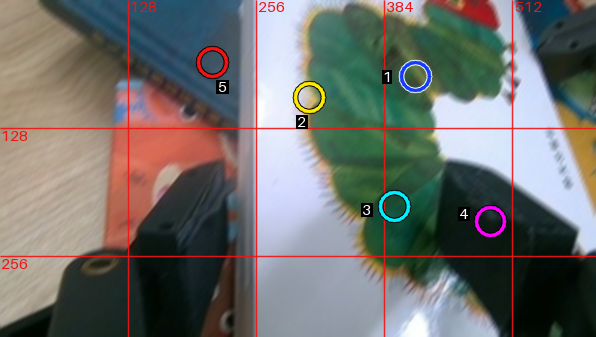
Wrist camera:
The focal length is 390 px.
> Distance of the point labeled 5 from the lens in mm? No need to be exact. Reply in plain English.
Estimated at 118 mm.
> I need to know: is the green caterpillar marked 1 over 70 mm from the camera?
Yes.
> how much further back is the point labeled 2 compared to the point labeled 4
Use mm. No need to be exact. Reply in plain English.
25 mm.
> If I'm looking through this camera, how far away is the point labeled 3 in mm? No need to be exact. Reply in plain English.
Its depth is about 94 mm.
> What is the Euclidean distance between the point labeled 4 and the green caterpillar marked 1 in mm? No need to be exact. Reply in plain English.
Roughly 63 mm.
